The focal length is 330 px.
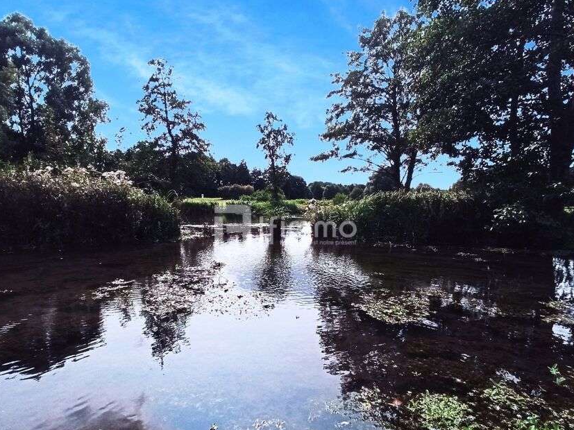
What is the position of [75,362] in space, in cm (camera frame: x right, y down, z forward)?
(-242, 169, 371)

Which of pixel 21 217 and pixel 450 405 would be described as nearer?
pixel 450 405

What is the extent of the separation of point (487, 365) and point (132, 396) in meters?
3.75

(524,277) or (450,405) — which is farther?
(524,277)

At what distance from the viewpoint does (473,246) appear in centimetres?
1407

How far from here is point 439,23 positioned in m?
15.4

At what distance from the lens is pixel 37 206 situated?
11456mm

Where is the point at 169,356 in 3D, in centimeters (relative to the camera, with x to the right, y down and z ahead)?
(-141, 170, 390)

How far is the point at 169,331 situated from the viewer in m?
4.71

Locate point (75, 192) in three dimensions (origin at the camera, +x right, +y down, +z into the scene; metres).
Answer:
(-7.43, -0.77, 11.72)

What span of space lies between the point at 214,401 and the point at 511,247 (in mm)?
14524

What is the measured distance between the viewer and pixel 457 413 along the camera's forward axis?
275 centimetres

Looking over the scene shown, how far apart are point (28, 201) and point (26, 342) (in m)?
9.25

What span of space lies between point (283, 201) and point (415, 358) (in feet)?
112

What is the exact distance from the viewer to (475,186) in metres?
14.4

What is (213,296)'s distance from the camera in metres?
6.47

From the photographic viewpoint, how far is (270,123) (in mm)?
40129

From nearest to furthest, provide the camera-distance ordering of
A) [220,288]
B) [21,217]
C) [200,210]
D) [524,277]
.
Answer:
[220,288] < [524,277] < [21,217] < [200,210]

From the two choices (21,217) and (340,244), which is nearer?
(21,217)

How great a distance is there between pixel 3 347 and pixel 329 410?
13.1 feet

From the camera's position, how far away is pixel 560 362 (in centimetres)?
375

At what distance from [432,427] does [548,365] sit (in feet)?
6.85

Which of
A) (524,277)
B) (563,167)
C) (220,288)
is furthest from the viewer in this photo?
(563,167)
